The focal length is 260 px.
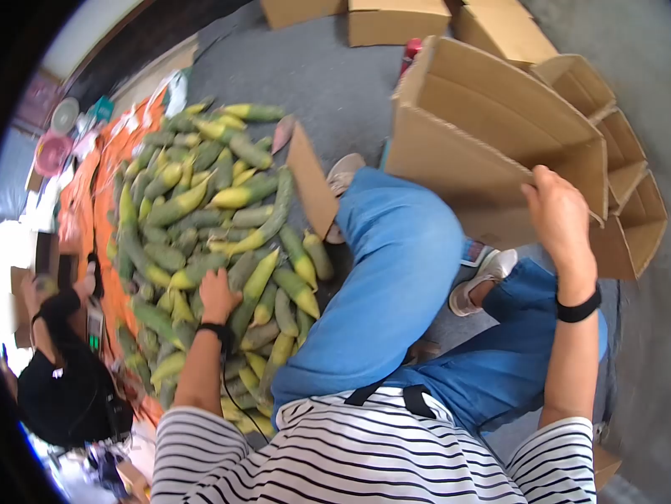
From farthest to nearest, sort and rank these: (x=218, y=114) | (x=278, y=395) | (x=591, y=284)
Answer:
(x=218, y=114), (x=278, y=395), (x=591, y=284)

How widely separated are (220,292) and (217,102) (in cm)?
78.9

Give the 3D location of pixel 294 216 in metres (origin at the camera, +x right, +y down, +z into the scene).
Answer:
(-0.120, -0.103, 0.736)

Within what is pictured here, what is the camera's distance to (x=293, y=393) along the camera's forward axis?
0.35 meters

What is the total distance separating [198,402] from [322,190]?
0.47 m

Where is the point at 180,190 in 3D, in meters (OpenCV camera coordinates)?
(-0.471, -0.182, 0.659)

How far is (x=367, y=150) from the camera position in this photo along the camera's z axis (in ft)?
2.35

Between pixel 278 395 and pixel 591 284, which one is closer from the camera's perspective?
pixel 591 284

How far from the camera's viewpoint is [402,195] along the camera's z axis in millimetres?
295

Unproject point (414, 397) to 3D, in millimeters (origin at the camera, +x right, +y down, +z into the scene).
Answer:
(100, 196, 295)

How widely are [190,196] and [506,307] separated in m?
0.80

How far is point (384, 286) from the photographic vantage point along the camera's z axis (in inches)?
10.80

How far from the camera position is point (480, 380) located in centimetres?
31.9

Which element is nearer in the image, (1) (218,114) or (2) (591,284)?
(2) (591,284)

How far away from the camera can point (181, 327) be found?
518 millimetres

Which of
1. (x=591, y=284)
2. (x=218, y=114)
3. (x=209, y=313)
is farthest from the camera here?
(x=218, y=114)

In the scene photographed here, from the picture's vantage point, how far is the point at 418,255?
255 mm

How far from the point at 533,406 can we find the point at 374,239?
338 mm

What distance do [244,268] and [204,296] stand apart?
5.18 inches

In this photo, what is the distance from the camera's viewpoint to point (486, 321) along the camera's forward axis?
0.63 meters

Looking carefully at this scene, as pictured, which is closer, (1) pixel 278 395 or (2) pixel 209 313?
(1) pixel 278 395

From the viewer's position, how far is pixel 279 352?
2.100 feet

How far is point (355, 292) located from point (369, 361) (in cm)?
9.2
